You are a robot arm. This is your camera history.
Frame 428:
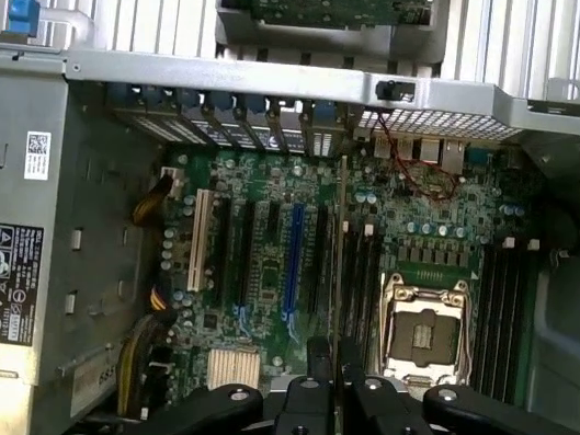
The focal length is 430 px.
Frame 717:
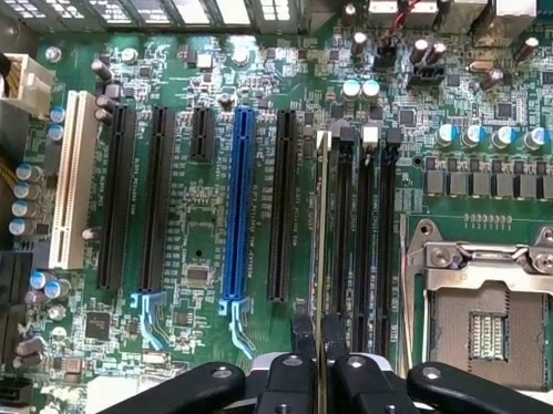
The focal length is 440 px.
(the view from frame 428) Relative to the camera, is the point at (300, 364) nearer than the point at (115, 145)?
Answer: No
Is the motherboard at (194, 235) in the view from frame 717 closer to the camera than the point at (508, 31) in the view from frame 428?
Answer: Yes
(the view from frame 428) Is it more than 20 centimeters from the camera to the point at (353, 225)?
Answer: Yes
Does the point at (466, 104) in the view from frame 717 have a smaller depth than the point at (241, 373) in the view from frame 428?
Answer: Yes
